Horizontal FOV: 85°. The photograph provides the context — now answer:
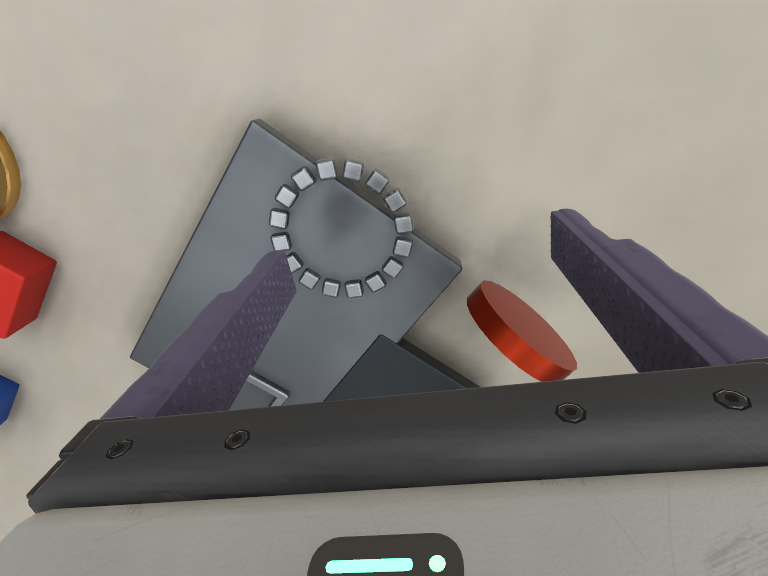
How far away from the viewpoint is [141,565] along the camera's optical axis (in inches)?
2.23

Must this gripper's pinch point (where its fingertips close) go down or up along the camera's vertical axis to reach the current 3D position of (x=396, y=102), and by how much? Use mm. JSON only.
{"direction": "up", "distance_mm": 89}

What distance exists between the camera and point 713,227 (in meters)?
0.261

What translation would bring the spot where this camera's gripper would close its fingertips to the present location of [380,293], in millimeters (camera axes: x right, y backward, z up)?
(-18, -63, -21)

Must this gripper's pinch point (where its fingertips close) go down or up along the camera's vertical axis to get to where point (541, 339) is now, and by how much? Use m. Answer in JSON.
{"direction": "down", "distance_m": 0.044}

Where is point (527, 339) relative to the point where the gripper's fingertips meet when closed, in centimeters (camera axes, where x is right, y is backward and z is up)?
(5.5, 0.1, -4.2)

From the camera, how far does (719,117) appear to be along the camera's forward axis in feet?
0.765

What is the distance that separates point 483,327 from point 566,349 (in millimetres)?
60

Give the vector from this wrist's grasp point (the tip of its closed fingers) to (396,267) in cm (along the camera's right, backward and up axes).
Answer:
(-0.8, -4.9, -0.4)

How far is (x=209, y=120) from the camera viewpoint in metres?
0.248

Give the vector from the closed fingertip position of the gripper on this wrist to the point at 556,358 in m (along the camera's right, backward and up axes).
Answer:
(0.072, -0.005, -0.053)

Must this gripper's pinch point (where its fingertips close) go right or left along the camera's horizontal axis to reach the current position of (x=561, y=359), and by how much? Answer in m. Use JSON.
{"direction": "right", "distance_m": 0.076}

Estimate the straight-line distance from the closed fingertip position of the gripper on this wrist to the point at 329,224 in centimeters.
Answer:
6.9

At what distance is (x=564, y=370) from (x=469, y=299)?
0.196 feet

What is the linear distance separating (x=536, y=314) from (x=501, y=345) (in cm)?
6.3

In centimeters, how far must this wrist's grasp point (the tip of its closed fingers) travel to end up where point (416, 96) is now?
9.6

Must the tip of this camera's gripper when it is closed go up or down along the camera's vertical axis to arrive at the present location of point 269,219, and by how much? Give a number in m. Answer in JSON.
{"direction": "up", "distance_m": 0.024}

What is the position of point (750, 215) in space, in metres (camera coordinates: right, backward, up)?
(0.225, -0.256, 0.045)

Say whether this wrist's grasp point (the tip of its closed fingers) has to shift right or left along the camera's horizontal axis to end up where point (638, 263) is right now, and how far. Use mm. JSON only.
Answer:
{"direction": "right", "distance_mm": 65}

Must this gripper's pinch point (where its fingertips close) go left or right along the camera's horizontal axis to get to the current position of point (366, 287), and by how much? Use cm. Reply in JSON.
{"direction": "left", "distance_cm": 2.7}
